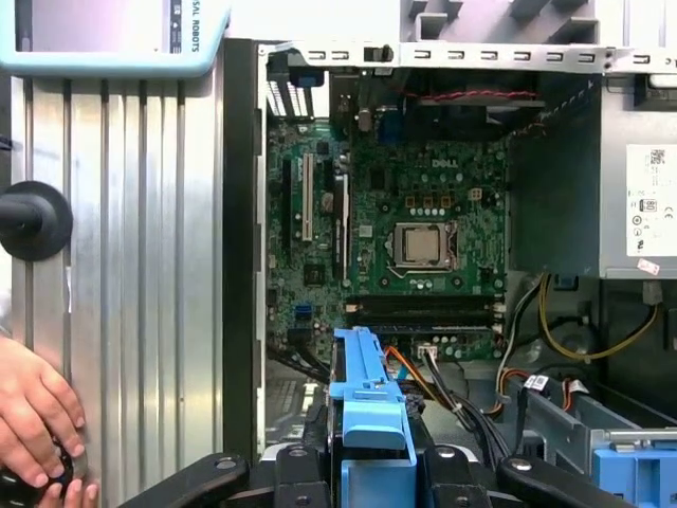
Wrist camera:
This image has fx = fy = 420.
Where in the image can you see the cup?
The camera can't see the cup from here.
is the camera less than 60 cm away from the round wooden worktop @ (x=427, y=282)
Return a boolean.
I don't see a round wooden worktop.
